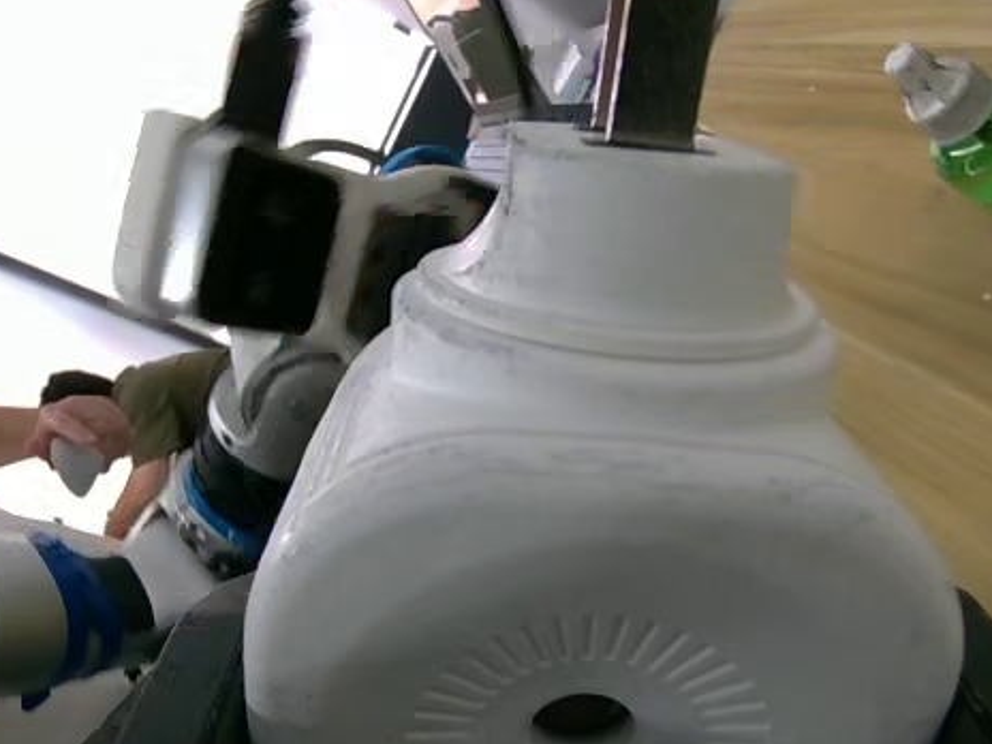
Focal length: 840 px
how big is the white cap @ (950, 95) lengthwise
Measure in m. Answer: I'd guess 0.047 m.
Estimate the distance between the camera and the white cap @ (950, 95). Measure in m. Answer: Around 0.323 m.
